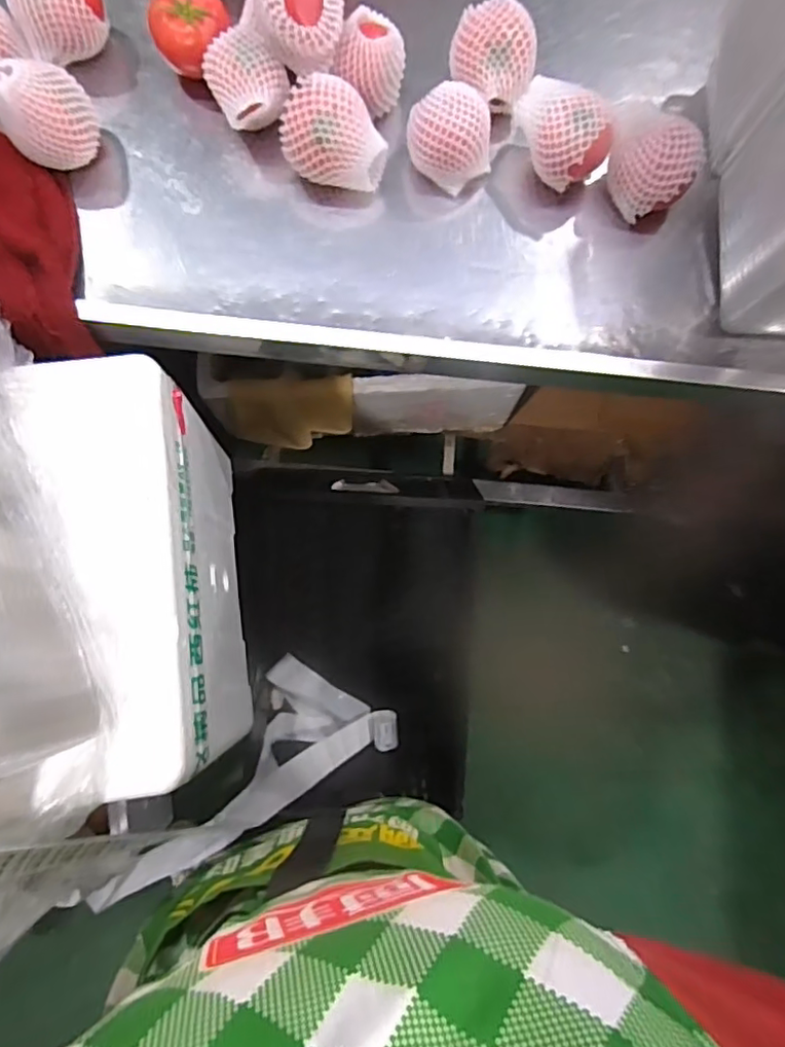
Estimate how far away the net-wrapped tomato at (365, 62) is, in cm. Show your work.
Edge pixels: (372, 9), (372, 117)
Real span ~ 11.1 cm
Apparent span = 117 - 9 = 108 px
Focal length ~ 600 px
Distance from the camera = focal length * real span / apparent span = 600 * 11.1 / 108 = 61.7 cm
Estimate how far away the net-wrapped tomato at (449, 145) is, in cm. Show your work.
Edge pixels: (451, 80), (451, 196)
Real span ~ 11.8 cm
Apparent span = 196 - 80 = 116 px
Distance from the camera = focal length * real span / apparent span = 600 * 11.8 / 116 = 61.0 cm
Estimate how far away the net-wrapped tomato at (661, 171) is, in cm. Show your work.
Edge pixels: (633, 103), (633, 225)
Real span ~ 12.6 cm
Apparent span = 225 - 103 = 122 px
Distance from the camera = focal length * real span / apparent span = 600 * 12.6 / 122 = 62.0 cm
